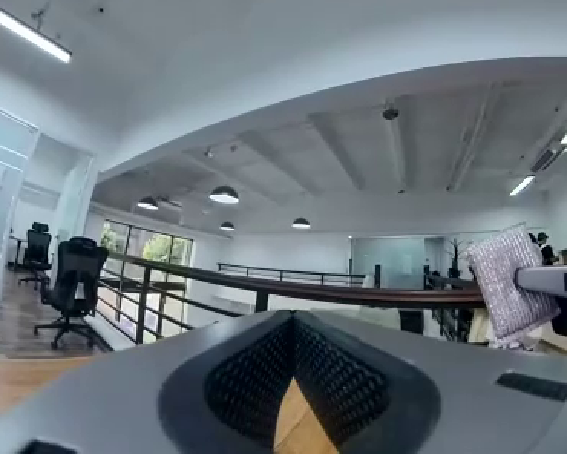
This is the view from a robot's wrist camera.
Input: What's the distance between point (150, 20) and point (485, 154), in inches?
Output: About 242.5 in, straight-line.
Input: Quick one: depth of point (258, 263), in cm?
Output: I'd estimate 669.6 cm.
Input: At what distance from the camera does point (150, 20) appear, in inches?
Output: Roughly 76.2 in.
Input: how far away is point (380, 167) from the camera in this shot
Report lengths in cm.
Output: Depth: 485.5 cm.
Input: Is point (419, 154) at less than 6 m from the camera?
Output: Yes.
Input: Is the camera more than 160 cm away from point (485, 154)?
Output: Yes.
